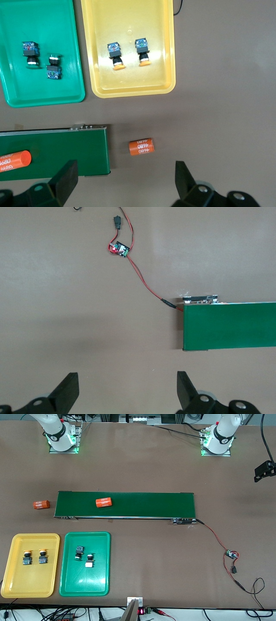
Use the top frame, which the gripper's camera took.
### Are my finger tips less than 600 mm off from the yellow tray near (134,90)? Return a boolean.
true

